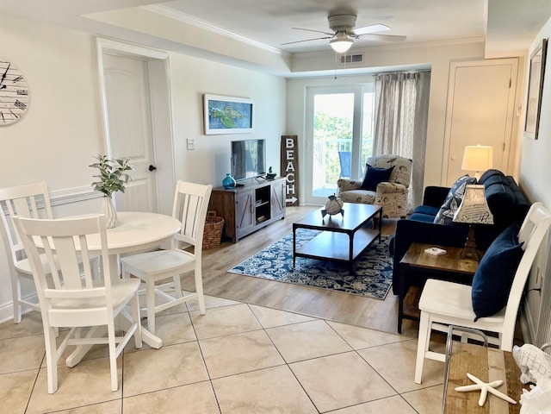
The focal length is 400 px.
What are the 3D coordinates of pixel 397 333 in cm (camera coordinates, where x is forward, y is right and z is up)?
(277, 83, -86)

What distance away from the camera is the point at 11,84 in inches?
115

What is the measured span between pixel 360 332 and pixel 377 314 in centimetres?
33

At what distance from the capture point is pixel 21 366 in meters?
2.41

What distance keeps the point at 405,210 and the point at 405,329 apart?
3164 millimetres

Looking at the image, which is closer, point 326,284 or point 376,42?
point 326,284

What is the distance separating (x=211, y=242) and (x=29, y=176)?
2121mm

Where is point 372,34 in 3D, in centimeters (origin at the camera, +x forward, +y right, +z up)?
(409, 98, 175)

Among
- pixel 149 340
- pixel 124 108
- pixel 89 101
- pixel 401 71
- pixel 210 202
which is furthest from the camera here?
pixel 401 71

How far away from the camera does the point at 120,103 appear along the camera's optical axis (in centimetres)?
408

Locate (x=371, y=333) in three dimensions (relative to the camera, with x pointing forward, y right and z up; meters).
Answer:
(2.78, 0.66, -0.87)

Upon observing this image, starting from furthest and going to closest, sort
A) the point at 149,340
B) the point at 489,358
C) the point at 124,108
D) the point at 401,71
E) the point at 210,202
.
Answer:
the point at 401,71 → the point at 210,202 → the point at 124,108 → the point at 149,340 → the point at 489,358

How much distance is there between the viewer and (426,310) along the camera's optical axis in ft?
7.00

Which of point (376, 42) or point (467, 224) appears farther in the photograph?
point (376, 42)

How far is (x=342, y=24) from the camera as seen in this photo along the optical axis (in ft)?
13.3

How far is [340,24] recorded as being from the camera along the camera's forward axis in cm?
404

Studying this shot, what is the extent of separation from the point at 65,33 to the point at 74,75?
324 millimetres

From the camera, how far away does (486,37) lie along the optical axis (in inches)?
148

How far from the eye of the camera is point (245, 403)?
209 centimetres

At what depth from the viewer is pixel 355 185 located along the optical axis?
19.7ft

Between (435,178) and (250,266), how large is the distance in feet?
10.1

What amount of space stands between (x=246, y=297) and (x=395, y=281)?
4.02 feet

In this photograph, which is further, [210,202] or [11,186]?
[210,202]
